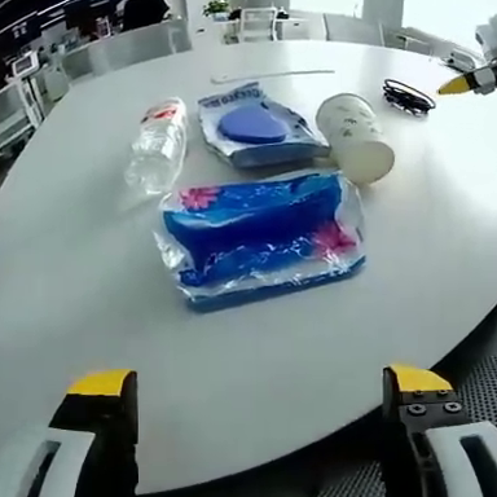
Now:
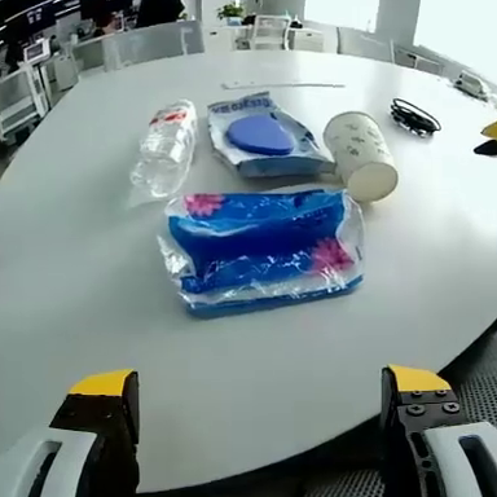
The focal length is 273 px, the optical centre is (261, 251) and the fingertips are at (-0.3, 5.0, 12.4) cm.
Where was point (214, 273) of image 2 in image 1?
[213, 265]
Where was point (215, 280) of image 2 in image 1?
[214, 272]
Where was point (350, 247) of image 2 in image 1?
[350, 229]
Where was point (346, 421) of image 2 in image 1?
[352, 412]
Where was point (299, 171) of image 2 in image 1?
[293, 157]
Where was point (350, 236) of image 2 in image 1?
[349, 218]
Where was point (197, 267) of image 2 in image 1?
[195, 260]
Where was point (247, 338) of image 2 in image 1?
[251, 329]
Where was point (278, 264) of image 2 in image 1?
[278, 251]
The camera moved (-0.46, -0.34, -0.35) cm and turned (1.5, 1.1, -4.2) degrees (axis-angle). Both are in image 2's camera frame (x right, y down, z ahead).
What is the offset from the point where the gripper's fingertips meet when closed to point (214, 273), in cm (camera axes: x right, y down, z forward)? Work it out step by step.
Match in image 1: (213, 265)
Lens distortion: small
With the camera's turn undone = (213, 265) rotated by (-1.5, -1.1, 4.2) degrees = (206, 268)
Parallax in x = 206 - 214 = -8 px, too small to triangulate
Depth by eye ≈ 18.0 cm
Right of the camera = (x - centre x) * depth / focal length = (214 - 261) * 18.0 / 273 = -3.1 cm
Down from the camera = (y - centre y) * depth / focal length = (273 - 251) * 18.0 / 273 = 1.5 cm
Offset = (right, down, depth) - fingertips = (-3.1, 1.5, 18.0) - (-0.3, 5.0, 12.4) = (-2.8, -3.5, 5.6) cm
Would the fingertips close on that exact spot? no
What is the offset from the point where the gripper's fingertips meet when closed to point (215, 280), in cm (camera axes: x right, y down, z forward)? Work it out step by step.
Match in image 1: (214, 272)
Lens distortion: small
With the camera's turn undone = (214, 272) rotated by (-1.5, -1.1, 4.2) degrees = (207, 276)
Parallax in x = 207 - 215 = -8 px, too small to triangulate
Depth by eye ≈ 17.9 cm
Right of the camera = (x - centre x) * depth / focal length = (215 - 261) * 17.9 / 273 = -3.0 cm
Down from the camera = (y - centre y) * depth / focal length = (280 - 251) * 17.9 / 273 = 1.9 cm
Offset = (right, down, depth) - fingertips = (-3.0, 1.9, 17.9) - (-0.3, 5.0, 12.4) = (-2.7, -3.1, 5.5) cm
Would the fingertips close on that exact spot? no
